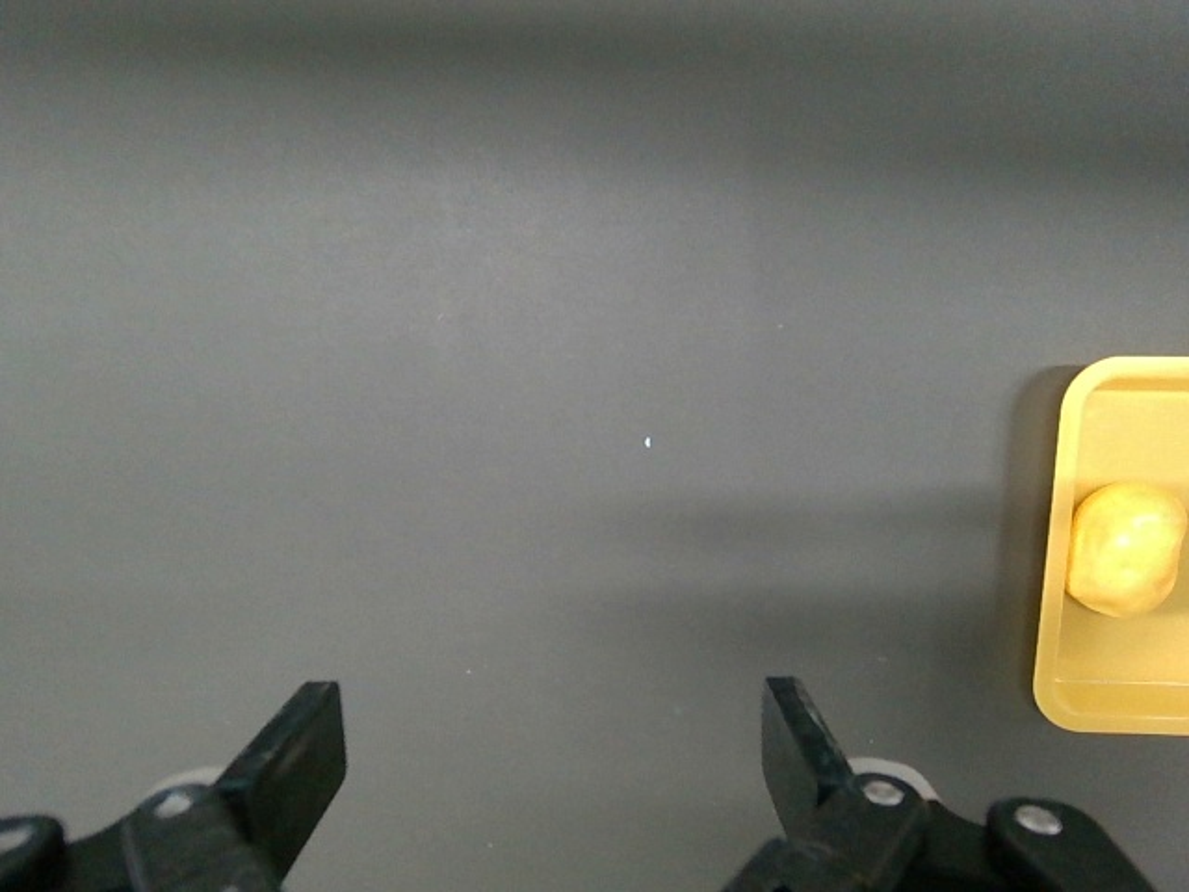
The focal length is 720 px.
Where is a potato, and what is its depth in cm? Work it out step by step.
Location: (1126, 550)
Opposite edges: (1117, 615), (1136, 481)
Span in the image = √((1136 - 1117)² + (615 - 481)²) = 135 px
Actual span ≈ 9.0 cm
Distance = focal length × actual span / span in the image = 720 × 9.0 / 135 = 48.0 cm
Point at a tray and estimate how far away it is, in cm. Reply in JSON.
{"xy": [1059, 697], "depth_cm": 50.7}
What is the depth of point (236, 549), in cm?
53.6
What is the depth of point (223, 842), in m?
0.093
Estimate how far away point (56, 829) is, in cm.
10.0
